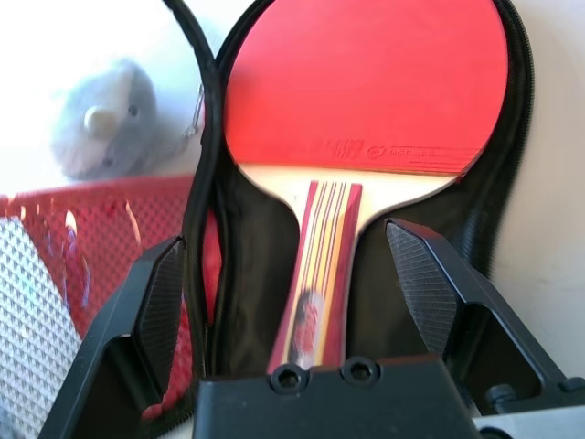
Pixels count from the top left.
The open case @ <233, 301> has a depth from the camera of 0.188 m.
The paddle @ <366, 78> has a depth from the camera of 0.190 m.
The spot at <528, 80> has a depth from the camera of 0.174 m.
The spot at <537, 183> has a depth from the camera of 0.165 m.
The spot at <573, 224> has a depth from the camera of 0.156 m.
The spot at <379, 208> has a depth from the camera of 0.170 m.
